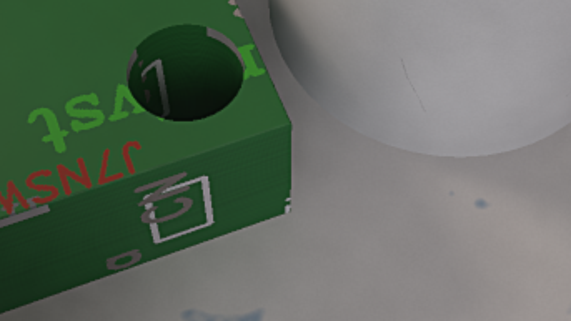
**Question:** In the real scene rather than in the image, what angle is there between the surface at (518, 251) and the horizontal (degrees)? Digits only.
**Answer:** 0

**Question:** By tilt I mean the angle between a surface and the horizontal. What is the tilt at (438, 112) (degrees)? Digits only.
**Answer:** 88

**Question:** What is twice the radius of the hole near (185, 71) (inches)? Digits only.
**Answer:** 1.3

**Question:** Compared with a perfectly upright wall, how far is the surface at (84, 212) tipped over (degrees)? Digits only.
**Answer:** 0

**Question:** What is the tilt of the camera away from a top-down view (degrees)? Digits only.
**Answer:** 29

